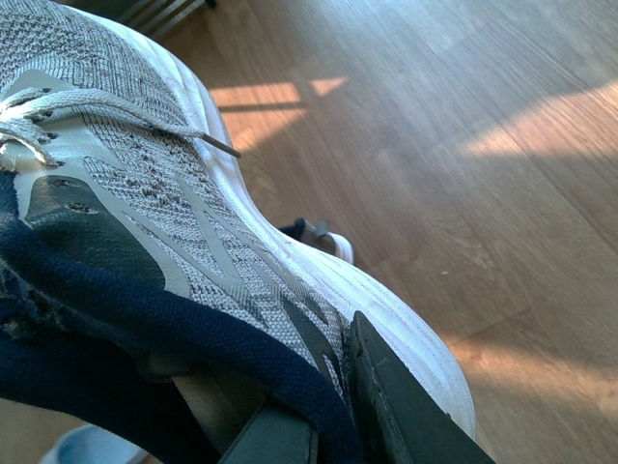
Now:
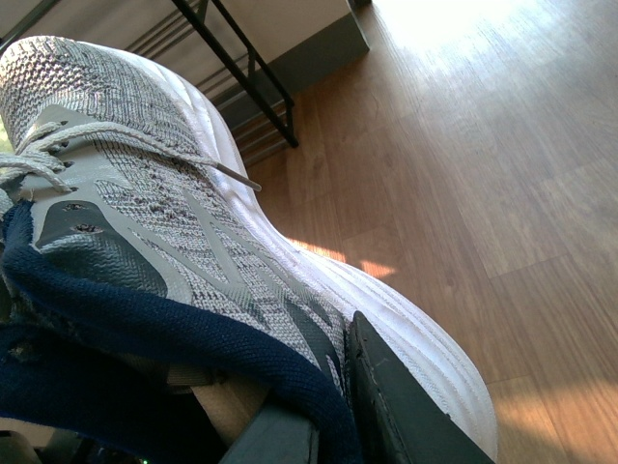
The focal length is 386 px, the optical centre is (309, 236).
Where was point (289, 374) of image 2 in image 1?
on the gripper
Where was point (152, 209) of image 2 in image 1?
moved
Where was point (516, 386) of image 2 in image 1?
hidden
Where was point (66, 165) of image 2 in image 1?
moved
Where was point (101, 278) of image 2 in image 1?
on the gripper
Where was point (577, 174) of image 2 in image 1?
[468, 112]
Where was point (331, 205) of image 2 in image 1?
hidden
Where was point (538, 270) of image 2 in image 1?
[440, 221]
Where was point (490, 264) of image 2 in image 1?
[392, 221]
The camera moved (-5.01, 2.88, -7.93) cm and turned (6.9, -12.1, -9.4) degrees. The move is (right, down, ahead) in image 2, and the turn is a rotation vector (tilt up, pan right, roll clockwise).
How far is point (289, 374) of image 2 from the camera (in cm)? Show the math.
Same point in image 1: it moves with the camera, so can't triangulate
Depth by eye ~ 6.3 cm
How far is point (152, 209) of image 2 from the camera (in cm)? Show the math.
Same point in image 1: it moved, so can't triangulate
Depth by eye ~ 9.5 cm
